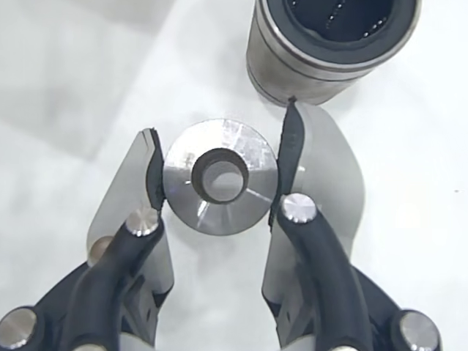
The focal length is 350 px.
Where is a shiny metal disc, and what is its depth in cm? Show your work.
Position in the image: (220, 168)
Opposite edges: (220, 119), (220, 234)
Size in pixels = 234 − 119 = 115 px
Actual size ≈ 3.6 cm
Distance = focal length × actual size / size in pixels = 350 × 3.6 / 115 = 11.0 cm
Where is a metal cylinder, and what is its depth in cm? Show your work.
Position in the image: (318, 42)
Opposite edges: (256, 2), (412, 30)
Size in pixels = √((412 − 256)² + (30 − 2)²) = 158 px
Actual size ≈ 4.9 cm
Distance = focal length × actual size / size in pixels = 350 × 4.9 / 158 = 10.9 cm
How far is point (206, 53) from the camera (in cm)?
17.7
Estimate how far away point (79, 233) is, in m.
0.168
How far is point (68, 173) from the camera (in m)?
0.171
